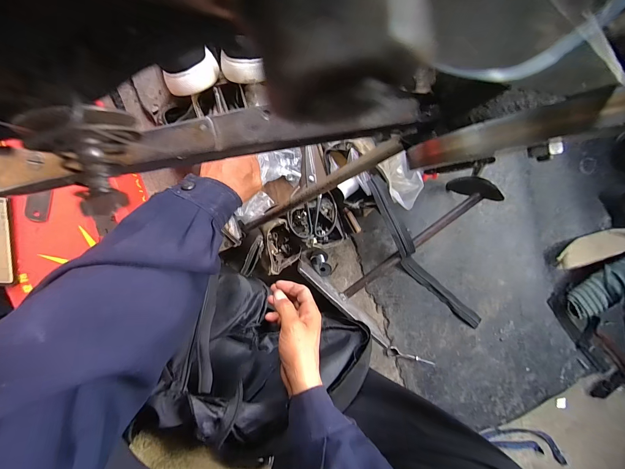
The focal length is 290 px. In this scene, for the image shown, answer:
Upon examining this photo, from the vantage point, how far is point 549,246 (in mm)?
648

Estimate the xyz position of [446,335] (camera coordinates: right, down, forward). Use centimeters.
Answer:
(31.3, 23.5, 67.1)

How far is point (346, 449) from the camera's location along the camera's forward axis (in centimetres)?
30.7

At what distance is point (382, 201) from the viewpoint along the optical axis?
1.699 feet

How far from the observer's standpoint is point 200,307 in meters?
0.376

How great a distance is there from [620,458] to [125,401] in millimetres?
998

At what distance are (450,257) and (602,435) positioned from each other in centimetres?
52.1

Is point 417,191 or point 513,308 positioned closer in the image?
point 417,191

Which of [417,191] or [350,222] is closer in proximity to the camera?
[417,191]

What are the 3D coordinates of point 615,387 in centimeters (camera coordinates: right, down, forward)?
(65.4, 32.9, 62.2)

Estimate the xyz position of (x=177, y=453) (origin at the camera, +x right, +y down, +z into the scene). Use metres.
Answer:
(-0.193, 0.312, 0.411)

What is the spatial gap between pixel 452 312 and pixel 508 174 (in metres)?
0.333

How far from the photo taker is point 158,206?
340 mm

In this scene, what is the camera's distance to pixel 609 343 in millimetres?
617

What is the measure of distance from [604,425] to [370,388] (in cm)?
58.9

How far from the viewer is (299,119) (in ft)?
0.570

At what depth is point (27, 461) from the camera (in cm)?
17.5

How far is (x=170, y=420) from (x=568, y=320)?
799mm

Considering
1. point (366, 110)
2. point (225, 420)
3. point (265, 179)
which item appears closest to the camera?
point (366, 110)

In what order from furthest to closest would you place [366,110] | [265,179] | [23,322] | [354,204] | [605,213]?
[605,213], [354,204], [265,179], [23,322], [366,110]

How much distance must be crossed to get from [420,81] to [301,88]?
0.074 m

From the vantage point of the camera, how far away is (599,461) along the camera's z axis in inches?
25.99

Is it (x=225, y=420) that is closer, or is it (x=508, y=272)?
(x=225, y=420)
